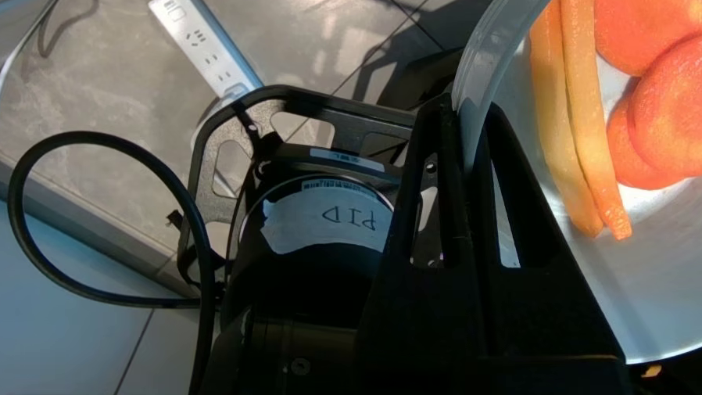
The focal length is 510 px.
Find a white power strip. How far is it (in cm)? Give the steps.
Pixel: (180, 10)
Opposite edges: (185, 55), (222, 28)
Apparent size = √((222 − 185)² + (55 − 28)²) = 46 px
True size ≈ 6.4 cm
Distance from the camera = focal length × true size / apparent size = 510 × 6.4 / 46 = 71.0 cm
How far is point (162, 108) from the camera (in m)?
0.79
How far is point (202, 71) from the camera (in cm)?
73.7
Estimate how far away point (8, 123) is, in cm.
78.8
